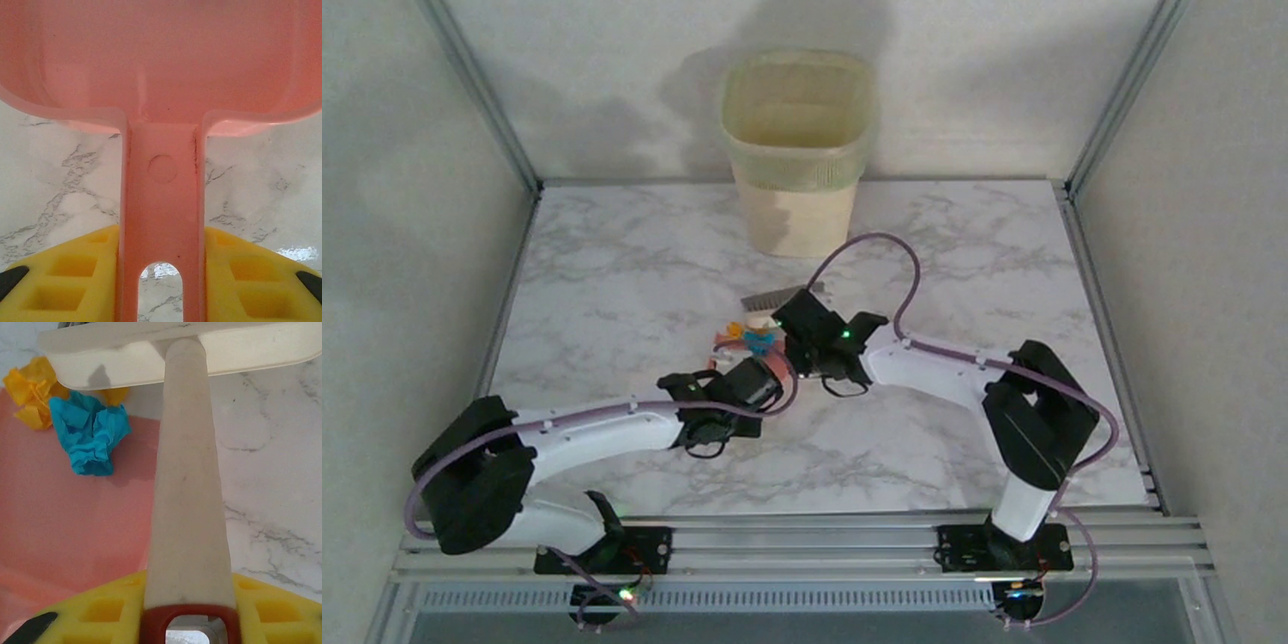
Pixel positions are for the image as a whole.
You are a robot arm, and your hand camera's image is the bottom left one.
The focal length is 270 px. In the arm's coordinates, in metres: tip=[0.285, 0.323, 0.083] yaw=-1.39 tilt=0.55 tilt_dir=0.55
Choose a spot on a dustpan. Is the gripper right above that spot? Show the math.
Dustpan: pixel (31, 540)
Going straight down, the gripper lands at: (191, 585)
Offset right in the image ≈ -0.130 m
Offset up in the image ≈ 0.000 m
Image right, in the arm's axes = (cos(yaw), sin(yaw)) = (cos(-1.39), sin(-1.39)) = (0.180, -0.984)
Image up, in the arm's axes = (-sin(yaw), cos(yaw)) = (0.984, 0.180)
Move = offset right · image right + offset up · image up = -0.130 · (0.180, -0.984) + 0.000 · (0.984, 0.180) = (-0.023, 0.128) m
New position = tip + move = (0.285, 0.323) + (-0.023, 0.128) = (0.262, 0.451) m
Distance to move = √((-0.023)² + 0.128²) = 0.130 m
Lined up (within 0.02 m)? 0.130 ≥ 0.02, so no
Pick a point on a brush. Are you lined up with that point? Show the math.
Brush: pixel (186, 450)
Going straight down, the gripper lands at: (191, 585)
Offset right in the image ≈ -0.001 m
Offset up in the image ≈ 0.046 m
Image right, in the arm's axes = (cos(yaw), sin(yaw)) = (cos(-1.39), sin(-1.39)) = (0.180, -0.984)
Image up, in the arm's axes = (-sin(yaw), cos(yaw)) = (0.984, 0.180)
Move = offset right · image right + offset up · image up = -0.001 · (0.180, -0.984) + 0.046 · (0.984, 0.180) = (0.045, 0.009) m
New position = tip + move = (0.285, 0.323) + (0.045, 0.009) = (0.330, 0.332) m
Distance to move = √(0.045² + 0.009²) = 0.046 m
Lined up (within 0.02 m)? 0.046 ≥ 0.02, so no
